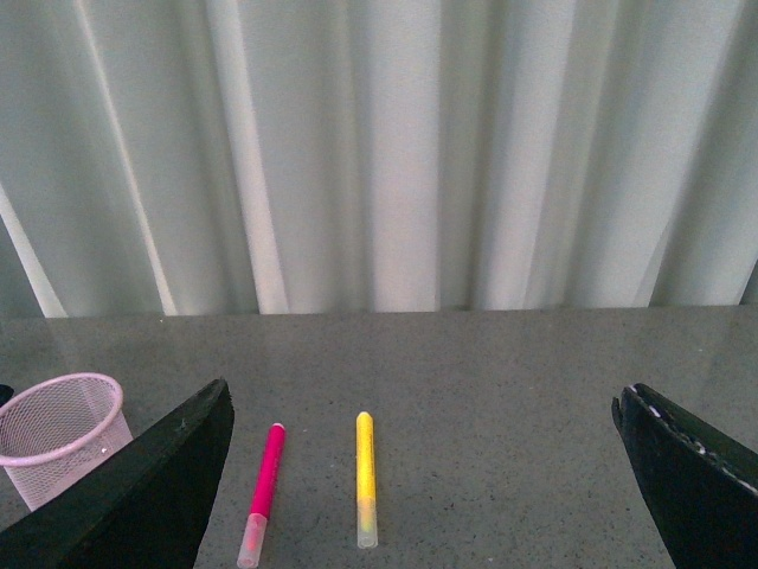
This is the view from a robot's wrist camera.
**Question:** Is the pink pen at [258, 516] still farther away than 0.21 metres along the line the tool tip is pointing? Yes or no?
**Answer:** no

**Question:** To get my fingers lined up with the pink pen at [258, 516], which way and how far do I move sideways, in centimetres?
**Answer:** 10.3 centimetres to the left

